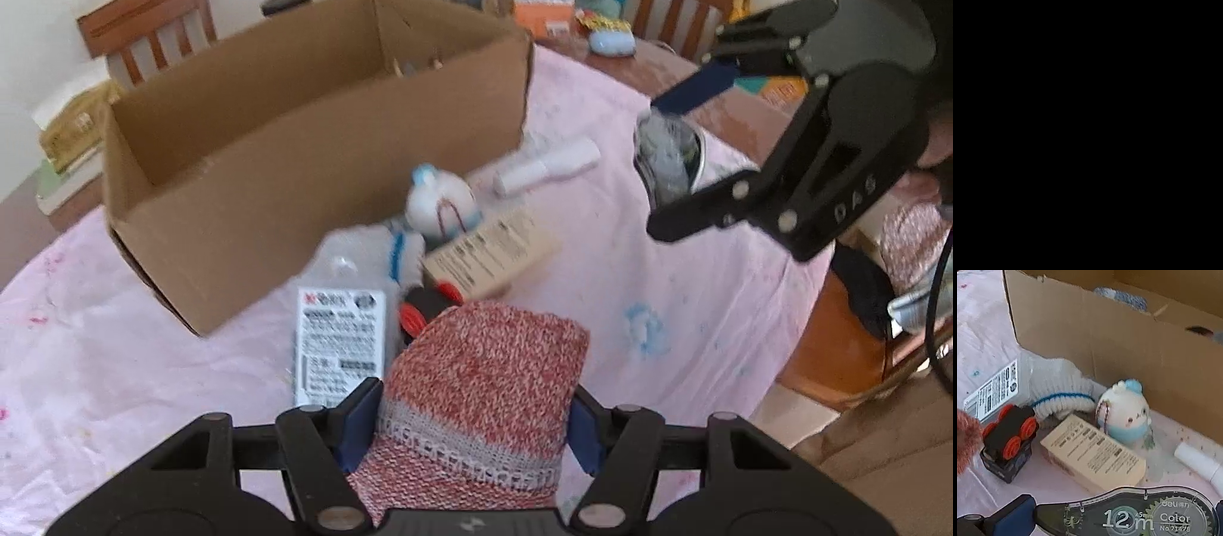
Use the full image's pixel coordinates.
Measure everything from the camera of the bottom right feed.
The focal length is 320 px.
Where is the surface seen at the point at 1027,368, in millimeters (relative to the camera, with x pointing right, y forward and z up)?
(-55, 278, 31)

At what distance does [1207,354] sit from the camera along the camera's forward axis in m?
0.219

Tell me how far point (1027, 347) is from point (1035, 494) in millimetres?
188

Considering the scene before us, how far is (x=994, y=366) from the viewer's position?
362mm

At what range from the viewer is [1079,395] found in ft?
0.904

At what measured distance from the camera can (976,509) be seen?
242 mm

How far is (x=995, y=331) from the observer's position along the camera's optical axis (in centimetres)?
41.0

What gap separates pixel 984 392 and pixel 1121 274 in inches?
11.84

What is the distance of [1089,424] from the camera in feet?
0.877

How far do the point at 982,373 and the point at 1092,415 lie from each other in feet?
0.493

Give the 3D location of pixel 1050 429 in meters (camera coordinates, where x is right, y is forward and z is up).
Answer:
(-0.036, 0.290, -0.024)

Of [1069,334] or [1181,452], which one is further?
[1069,334]

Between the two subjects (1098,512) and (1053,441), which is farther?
(1053,441)

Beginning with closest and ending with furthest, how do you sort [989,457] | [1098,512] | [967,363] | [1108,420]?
[1098,512] < [989,457] < [1108,420] < [967,363]

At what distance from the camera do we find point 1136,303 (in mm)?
382

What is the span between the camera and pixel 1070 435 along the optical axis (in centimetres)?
25.9

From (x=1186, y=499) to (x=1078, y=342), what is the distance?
0.211m
